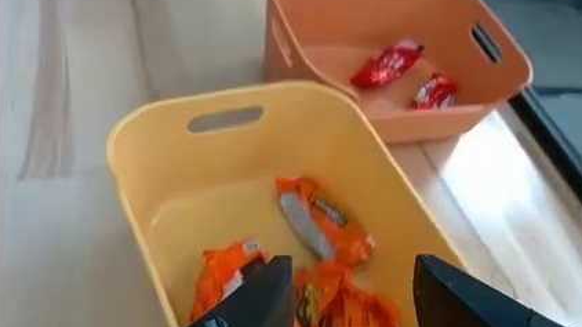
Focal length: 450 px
Operator: If I want the fingers aimed exactly at the orange bin at (436, 14), how do I shift them without going forward, in inches? Round it.
Robot: Right: 4 inches, up: 3 inches
Operator: Along the approach axis only, how far from the fingertips to the orange bin at (436, 14), in inches? Round it.
Robot: 15 inches
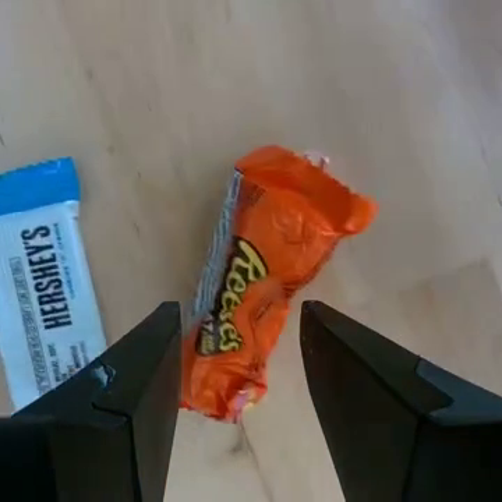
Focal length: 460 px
Operator: Along the approach axis only, how far from the fingertips to the blue-and-white bar, in inches? Round it.
Robot: 1 inch
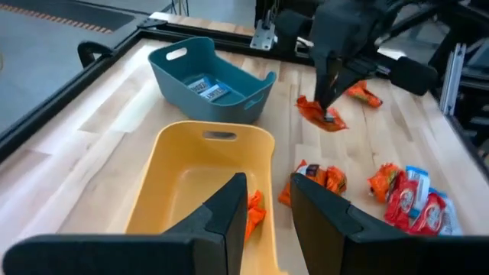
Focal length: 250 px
Operator: Along the approach axis only, how far from the fingertips to the yellow bin at (192, 183), in inches? Round it.
Robot: 8 inches
